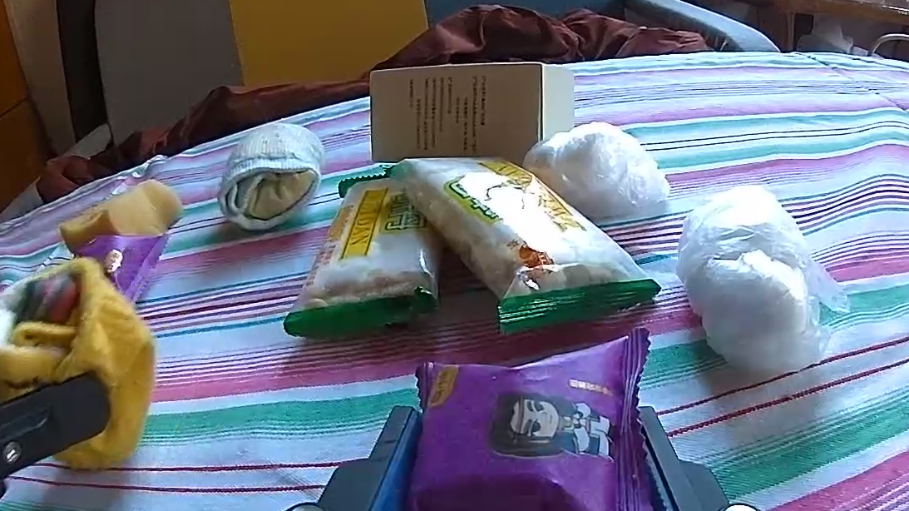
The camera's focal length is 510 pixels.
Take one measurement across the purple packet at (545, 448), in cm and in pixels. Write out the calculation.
Physical size ~ 4.5 cm
Edge pixels: (417, 448), (642, 448)
Apparent size = 642 - 417 = 225 px
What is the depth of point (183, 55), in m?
0.78
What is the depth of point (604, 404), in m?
0.10
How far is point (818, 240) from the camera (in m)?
0.19
